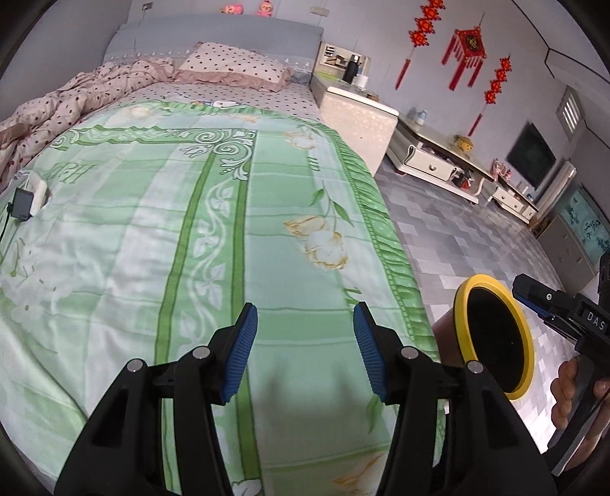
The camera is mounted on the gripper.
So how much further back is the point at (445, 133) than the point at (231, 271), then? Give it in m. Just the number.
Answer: 1.98
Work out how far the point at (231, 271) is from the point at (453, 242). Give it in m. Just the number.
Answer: 1.72
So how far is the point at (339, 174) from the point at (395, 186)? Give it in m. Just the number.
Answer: 1.49
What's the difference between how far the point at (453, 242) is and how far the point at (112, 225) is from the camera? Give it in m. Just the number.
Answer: 1.24
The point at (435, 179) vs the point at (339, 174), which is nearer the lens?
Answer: point at (339, 174)
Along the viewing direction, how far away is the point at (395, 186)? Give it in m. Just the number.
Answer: 1.79
